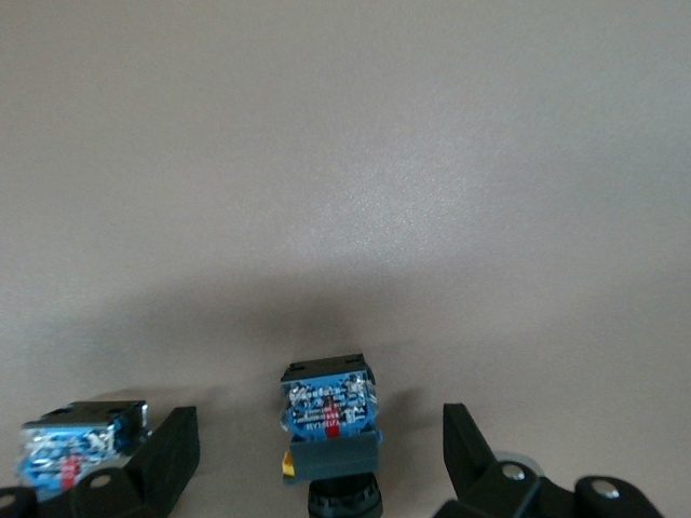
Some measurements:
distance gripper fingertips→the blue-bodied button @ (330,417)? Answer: 0.7 centimetres
